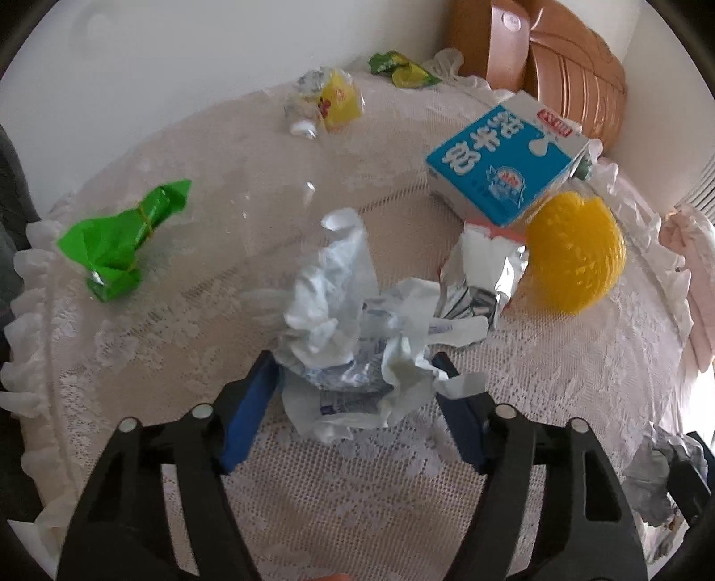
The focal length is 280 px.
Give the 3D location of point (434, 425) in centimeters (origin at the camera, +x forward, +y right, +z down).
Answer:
(11.6, 3.9, 6.3)

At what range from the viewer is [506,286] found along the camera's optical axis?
4.52 inches

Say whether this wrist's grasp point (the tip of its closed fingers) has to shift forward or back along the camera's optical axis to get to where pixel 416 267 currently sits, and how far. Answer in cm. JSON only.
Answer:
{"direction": "forward", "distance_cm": 2.2}

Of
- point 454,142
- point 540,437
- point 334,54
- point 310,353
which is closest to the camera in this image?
point 540,437

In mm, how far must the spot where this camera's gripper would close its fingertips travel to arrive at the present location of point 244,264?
84

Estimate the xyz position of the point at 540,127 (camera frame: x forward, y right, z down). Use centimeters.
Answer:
(12.0, 11.7, -10.3)

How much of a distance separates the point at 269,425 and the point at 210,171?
19.9 centimetres

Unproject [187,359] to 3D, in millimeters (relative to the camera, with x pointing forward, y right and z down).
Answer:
(127, -89, 36)

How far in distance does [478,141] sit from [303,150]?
136 millimetres

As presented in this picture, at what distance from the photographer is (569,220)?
12.1 centimetres

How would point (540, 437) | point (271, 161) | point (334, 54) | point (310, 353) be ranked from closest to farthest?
point (540, 437)
point (310, 353)
point (271, 161)
point (334, 54)

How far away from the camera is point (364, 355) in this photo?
0.327ft

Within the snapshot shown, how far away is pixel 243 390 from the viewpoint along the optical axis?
83mm

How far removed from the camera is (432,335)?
0.108 metres

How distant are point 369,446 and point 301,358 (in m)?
0.057

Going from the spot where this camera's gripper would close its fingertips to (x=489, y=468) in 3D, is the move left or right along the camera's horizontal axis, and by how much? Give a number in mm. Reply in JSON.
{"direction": "right", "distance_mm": 39}

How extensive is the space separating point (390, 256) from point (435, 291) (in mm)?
58

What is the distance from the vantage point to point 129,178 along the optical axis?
0.669 ft

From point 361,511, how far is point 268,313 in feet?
0.360

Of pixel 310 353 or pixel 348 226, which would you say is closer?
pixel 310 353

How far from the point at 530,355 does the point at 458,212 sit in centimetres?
9.7

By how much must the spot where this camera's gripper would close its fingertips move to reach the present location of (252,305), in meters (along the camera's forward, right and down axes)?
(0.011, -0.053, -0.028)

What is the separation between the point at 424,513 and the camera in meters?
0.096

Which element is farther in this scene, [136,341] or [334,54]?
[334,54]

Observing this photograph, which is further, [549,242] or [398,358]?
[549,242]

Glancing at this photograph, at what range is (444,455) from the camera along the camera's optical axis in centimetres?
10.9

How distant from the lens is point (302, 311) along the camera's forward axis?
94 mm
